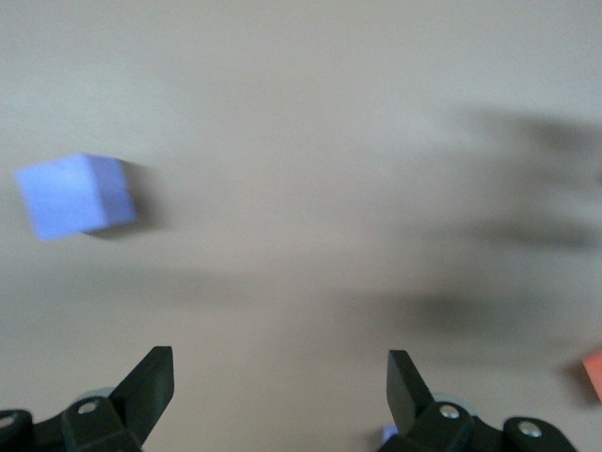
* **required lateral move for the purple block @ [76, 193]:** Left.
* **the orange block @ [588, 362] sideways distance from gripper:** Right: 32.5 cm.
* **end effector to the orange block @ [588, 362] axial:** 22.9 cm.
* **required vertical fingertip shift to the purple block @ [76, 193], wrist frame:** Up: 8.0 cm.
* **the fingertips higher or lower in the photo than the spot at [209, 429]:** Higher.
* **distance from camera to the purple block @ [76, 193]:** 29.7 cm.
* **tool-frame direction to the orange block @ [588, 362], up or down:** Down.
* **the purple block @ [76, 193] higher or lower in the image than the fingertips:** Higher.
